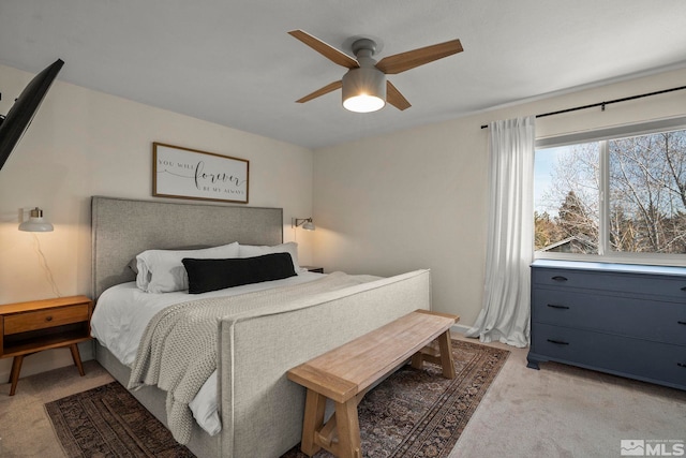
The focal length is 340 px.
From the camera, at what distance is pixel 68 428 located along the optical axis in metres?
2.01

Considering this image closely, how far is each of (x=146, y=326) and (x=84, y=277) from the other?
1291mm

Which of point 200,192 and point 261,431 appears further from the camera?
point 200,192

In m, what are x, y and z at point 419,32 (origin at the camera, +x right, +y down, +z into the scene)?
(0.48, -1.23, 2.13)

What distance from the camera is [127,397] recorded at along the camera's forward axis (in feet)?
7.67

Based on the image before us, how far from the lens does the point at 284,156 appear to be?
4.68 m

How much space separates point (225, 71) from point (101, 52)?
0.82 meters

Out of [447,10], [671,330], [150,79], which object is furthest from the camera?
[150,79]

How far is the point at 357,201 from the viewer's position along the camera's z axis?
14.9ft

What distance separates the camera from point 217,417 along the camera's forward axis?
1.52 meters

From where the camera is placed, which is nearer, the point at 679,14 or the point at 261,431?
the point at 261,431

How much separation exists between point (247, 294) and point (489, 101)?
9.27 feet

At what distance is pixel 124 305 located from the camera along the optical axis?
2.53 m

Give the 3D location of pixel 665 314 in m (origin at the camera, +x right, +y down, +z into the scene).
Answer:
(2.23, 0.59, 2.36)

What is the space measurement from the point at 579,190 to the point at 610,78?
3.19 feet

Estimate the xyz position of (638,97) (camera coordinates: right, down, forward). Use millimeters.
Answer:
(2369, -1058, 2725)

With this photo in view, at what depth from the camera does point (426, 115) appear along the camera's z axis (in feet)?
11.8

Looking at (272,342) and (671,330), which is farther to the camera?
(671,330)

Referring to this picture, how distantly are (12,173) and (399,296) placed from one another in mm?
3104

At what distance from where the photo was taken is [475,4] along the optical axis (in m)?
1.89

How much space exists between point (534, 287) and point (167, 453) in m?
2.81

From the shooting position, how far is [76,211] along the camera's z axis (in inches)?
114

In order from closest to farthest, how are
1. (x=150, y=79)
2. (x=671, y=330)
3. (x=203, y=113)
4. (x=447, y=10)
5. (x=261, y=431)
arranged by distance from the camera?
1. (x=261, y=431)
2. (x=447, y=10)
3. (x=671, y=330)
4. (x=150, y=79)
5. (x=203, y=113)
